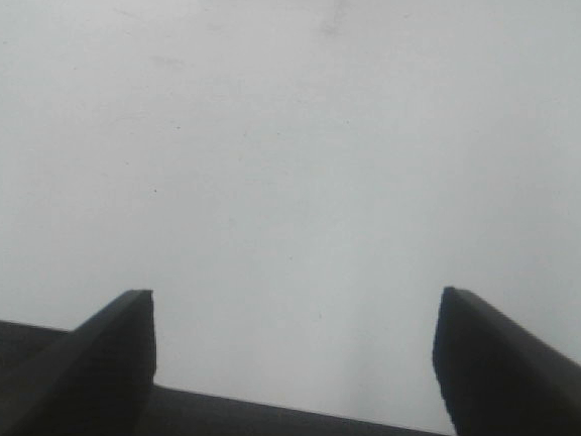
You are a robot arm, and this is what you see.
> Roughly how far is the point at x=276, y=390 from the point at x=97, y=158 in the actual scene, in millimetres?
210
> closer one? the point at x=276, y=390 / the point at x=464, y=38
point at x=276, y=390
> From the camera, how far is the point at x=97, y=158, in millimetres?
376
